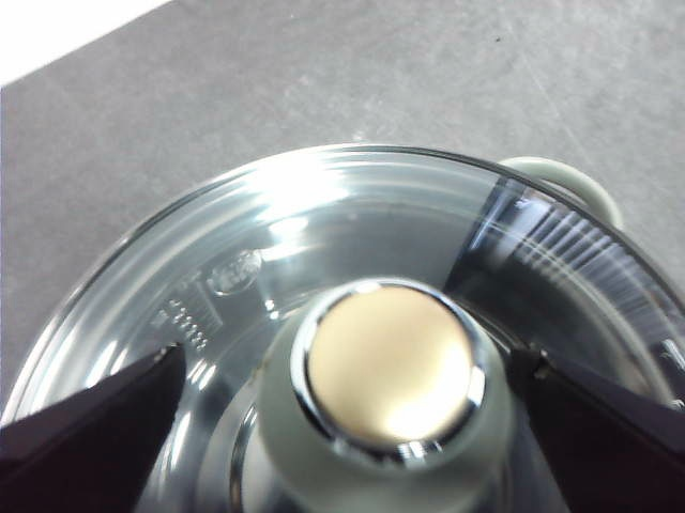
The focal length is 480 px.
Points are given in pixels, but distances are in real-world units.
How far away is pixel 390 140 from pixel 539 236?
0.227 metres

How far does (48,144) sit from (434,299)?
0.411 m

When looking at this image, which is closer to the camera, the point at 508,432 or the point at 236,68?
the point at 508,432

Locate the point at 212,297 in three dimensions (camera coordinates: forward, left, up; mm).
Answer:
(204, 58, -17)

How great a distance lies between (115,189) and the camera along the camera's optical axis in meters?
0.384

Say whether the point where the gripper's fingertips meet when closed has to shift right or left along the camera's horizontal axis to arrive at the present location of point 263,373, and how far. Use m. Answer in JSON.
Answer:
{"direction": "left", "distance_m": 0.025}

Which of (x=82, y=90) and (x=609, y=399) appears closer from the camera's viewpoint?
(x=609, y=399)

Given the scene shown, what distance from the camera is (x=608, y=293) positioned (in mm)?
191

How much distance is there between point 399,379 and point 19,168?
415 millimetres

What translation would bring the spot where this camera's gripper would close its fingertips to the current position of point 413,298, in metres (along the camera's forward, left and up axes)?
(-0.008, -0.016, 0.016)

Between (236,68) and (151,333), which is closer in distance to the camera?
(151,333)

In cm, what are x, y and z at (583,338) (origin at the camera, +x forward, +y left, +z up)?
(19.8, -9.4, -3.3)

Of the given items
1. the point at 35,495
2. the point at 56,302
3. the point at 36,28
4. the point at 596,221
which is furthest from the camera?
the point at 36,28

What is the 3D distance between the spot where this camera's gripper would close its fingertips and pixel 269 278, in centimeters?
9.0

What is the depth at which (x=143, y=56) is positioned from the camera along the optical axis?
0.463 metres

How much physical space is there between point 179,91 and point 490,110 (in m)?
0.275

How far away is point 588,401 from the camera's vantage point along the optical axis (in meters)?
0.099

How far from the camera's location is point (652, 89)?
432mm

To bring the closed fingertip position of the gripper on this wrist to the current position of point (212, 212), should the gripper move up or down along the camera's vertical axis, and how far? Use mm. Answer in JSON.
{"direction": "up", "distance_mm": 45}

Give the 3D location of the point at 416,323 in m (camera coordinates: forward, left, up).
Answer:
(0.121, -0.017, -0.017)

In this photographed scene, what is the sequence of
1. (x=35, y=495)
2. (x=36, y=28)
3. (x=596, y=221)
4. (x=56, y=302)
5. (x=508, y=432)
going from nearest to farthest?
(x=35, y=495) < (x=508, y=432) < (x=596, y=221) < (x=56, y=302) < (x=36, y=28)

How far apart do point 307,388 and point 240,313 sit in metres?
0.104

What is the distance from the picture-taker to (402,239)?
216 millimetres

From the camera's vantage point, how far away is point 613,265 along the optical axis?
0.190 m

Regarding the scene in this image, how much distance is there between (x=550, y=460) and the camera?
11.4cm

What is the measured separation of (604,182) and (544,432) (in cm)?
32.1

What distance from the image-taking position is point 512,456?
0.498 ft
